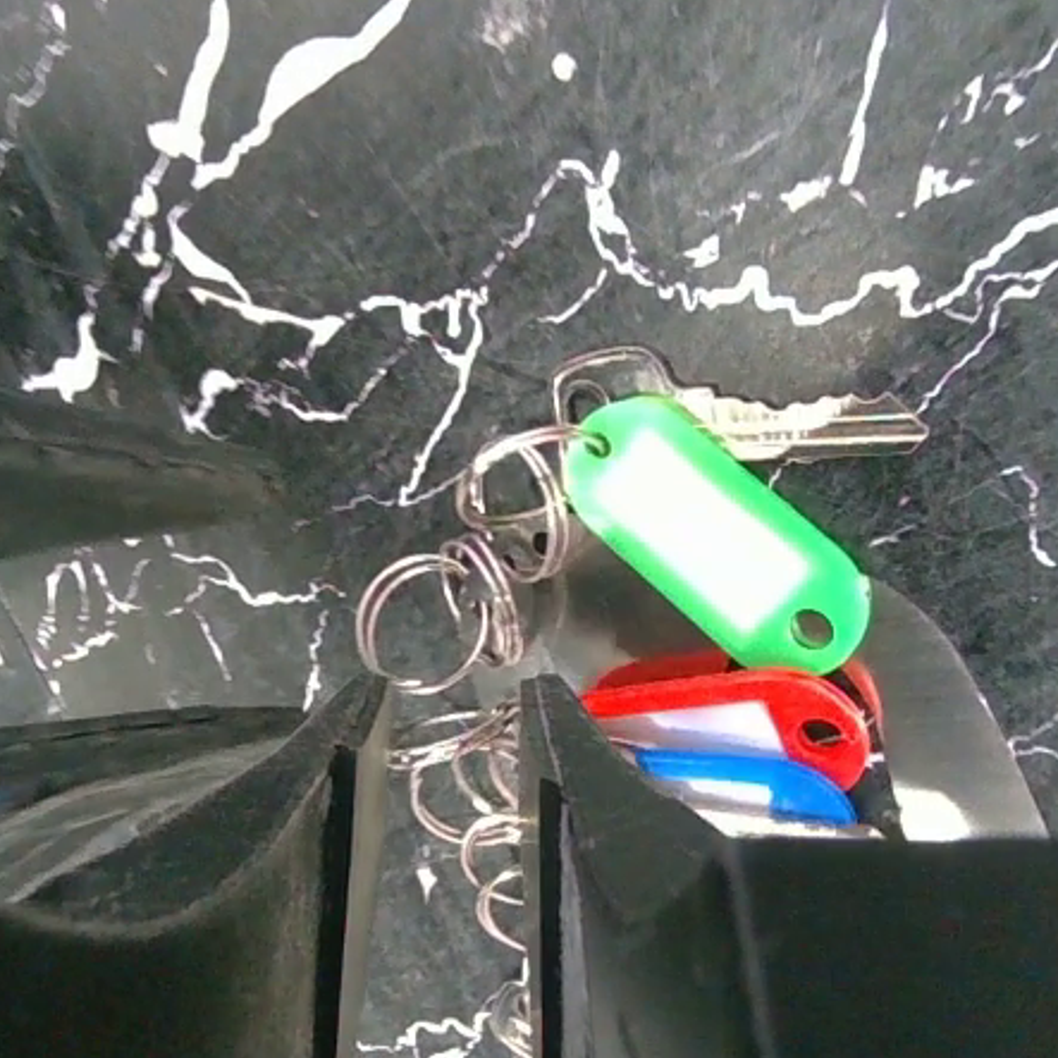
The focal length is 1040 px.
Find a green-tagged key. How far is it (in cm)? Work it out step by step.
Location: (674, 502)
Endpoints: (583, 422), (846, 656)
Apparent size = √((846 - 583)² + (656 - 422)²) = 352 px
Real size ≈ 4.8 cm
Depth = focal length · real size / apparent size = 1040 · 4.8 / 352 = 14.2 cm
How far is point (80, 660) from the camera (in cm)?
26.1
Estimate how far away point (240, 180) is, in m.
0.18
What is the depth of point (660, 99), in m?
0.13
